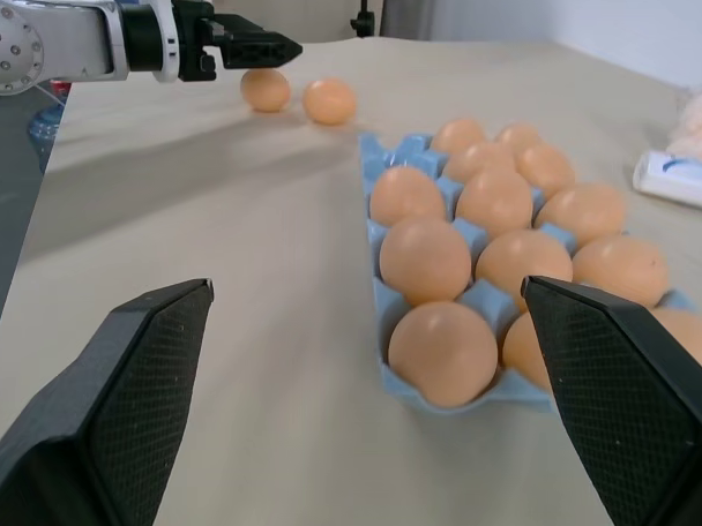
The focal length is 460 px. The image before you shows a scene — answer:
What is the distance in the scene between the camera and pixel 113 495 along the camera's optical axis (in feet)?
0.197

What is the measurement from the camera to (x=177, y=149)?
0.385 m

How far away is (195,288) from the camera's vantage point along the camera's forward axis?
0.097 metres

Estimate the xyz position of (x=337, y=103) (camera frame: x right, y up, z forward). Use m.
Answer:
(-0.013, 0.150, 0.426)

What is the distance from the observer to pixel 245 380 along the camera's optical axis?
0.647 feet

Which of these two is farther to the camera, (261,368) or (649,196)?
(649,196)

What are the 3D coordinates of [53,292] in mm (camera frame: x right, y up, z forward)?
(-159, -16, 240)

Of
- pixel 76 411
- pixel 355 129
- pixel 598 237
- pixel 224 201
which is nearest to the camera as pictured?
pixel 76 411

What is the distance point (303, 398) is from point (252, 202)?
17.1cm

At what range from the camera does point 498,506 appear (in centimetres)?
15.8

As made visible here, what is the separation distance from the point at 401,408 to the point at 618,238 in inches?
5.74

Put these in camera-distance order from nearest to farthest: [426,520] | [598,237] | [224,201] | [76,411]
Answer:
[76,411], [426,520], [598,237], [224,201]

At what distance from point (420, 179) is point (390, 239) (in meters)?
0.056

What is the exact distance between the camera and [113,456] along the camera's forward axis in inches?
2.35

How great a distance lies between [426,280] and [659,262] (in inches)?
4.63

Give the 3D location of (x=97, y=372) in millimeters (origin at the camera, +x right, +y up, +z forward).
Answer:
(-35, -15, 62)

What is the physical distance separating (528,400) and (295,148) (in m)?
0.288

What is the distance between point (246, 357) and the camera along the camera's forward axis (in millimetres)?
208

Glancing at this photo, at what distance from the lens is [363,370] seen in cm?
20.5

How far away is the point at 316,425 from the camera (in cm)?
18.2

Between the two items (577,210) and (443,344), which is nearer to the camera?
(443,344)

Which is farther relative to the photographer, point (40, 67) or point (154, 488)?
point (40, 67)

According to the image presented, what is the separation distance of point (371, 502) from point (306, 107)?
0.366 meters
